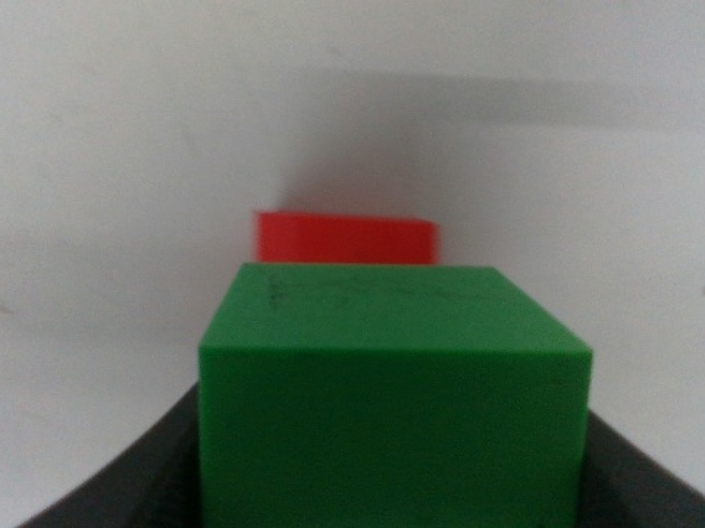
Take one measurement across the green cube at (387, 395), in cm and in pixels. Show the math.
Physical size ≈ 5.3 cm
Opposite edges: (199, 395), (588, 395)
Size in the image = 588 - 199 = 389 px
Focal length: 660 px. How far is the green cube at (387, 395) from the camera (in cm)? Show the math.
Distance from the camera = focal length × physical size / size in the image = 660 × 5.3 / 389 = 9.0 cm
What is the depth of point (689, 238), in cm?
22.9
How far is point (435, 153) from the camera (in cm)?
22.5
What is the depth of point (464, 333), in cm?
9.6
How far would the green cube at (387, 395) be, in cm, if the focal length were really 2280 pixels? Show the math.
Distance from the camera = focal length × physical size / size in the image = 2280 × 5.3 / 389 = 31.1 cm
